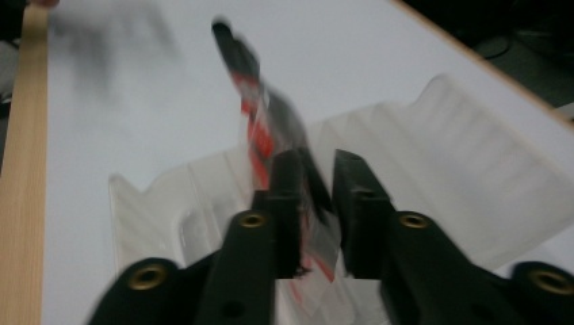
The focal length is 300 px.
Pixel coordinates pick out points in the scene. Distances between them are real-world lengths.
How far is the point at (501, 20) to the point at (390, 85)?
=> ~162.0 cm
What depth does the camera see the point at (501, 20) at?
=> ~148.6 cm
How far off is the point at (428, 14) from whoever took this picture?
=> ~148.8 cm
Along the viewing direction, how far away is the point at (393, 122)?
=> ~24.8 cm
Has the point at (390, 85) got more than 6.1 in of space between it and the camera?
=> yep
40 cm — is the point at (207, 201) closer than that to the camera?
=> yep
